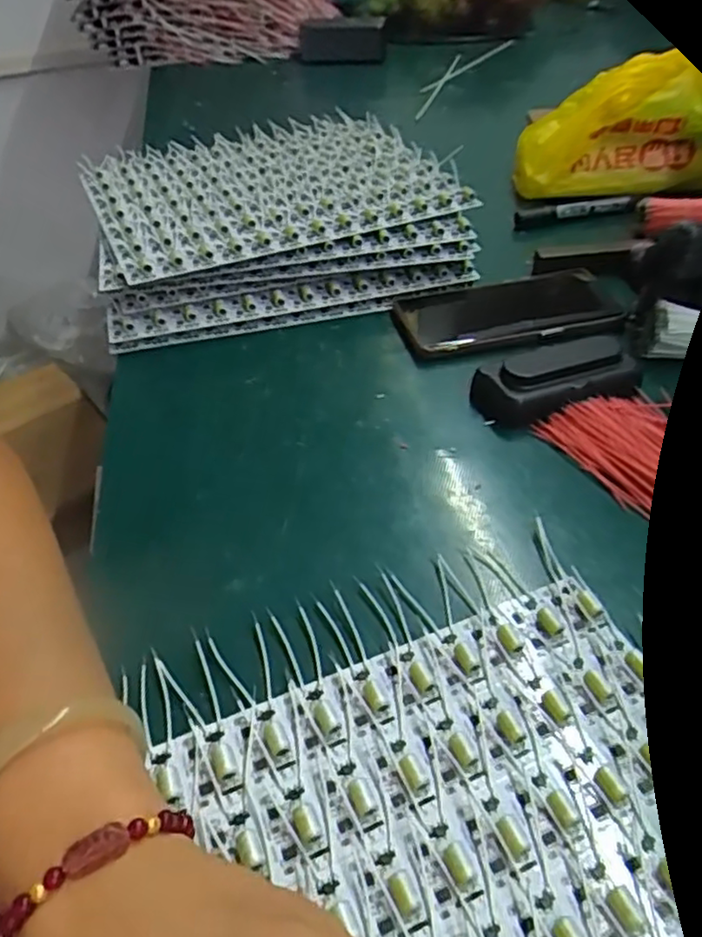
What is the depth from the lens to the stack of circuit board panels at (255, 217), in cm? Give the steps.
Edge pixels: (98, 269), (481, 202)
Real span across the line of sight: about 35.3 cm
Span in the image = sqrt((481 - 98)^2 + (269 - 202)^2) = 389 px
Focal length: about 660 px
Depth = focal length * real span / span in the image = 660 * 35.3 / 389 = 59.9 cm
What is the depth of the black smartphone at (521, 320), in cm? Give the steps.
Edge pixels: (400, 336), (612, 297)
Real span across the line of sight: about 16.5 cm
Span in the image = sqrt((612 - 400)^2 + (336 - 297)^2) = 216 px
Depth = focal length * real span / span in the image = 660 * 16.5 / 216 = 50.4 cm
